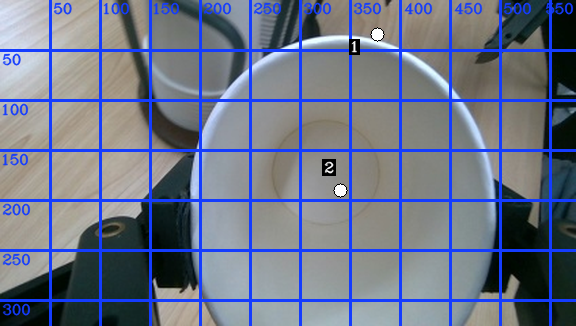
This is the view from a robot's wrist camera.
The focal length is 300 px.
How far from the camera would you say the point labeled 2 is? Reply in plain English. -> The point labeled 2 sits 0.136 metres from the camera.
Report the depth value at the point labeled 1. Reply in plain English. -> The camera sees the point labeled 1 at a depth of 0.339 metres.
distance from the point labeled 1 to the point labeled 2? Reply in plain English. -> The point labeled 1 and the point labeled 2 are 0.271 metres apart.
